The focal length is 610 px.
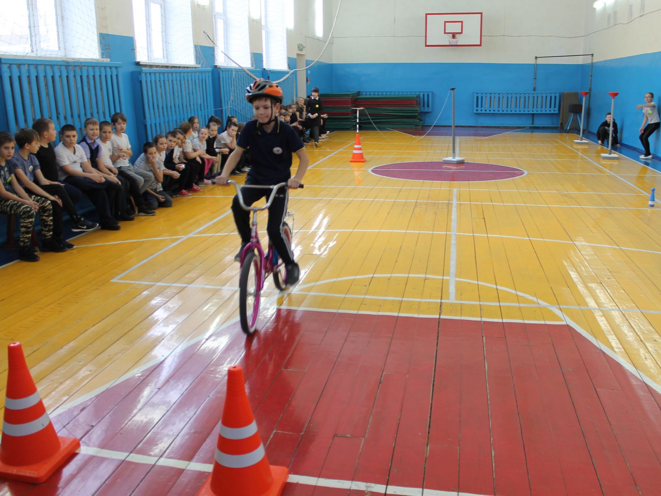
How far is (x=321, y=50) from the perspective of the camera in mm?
19810

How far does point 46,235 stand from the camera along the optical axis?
586cm

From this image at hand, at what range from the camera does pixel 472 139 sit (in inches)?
637

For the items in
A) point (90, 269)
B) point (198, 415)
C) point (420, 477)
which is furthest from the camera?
point (90, 269)

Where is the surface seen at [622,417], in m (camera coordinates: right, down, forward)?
(1.42, 0.82, 2.98)

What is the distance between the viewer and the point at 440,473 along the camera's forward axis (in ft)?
8.36

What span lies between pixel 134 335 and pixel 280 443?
5.24 feet

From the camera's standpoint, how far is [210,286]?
16.1 ft

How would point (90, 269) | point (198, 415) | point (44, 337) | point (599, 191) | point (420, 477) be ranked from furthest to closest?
point (599, 191), point (90, 269), point (44, 337), point (198, 415), point (420, 477)

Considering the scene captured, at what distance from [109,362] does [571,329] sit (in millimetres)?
2913

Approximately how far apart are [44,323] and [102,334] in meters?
0.49

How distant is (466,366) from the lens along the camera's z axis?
3.51 meters

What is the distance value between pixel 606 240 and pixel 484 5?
15310 millimetres

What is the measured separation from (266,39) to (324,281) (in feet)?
38.7

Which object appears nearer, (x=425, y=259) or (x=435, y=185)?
(x=425, y=259)

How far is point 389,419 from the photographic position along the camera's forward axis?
2967 millimetres

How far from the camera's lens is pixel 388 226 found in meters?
6.88

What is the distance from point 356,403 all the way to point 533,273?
2658 millimetres

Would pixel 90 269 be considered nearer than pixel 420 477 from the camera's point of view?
No

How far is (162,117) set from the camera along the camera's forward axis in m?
9.38

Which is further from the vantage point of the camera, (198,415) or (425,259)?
(425,259)

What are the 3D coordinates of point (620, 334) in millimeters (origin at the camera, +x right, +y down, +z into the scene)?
(1861, 553, 3949)

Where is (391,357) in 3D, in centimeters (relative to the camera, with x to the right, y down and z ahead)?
(36, 65, 364)
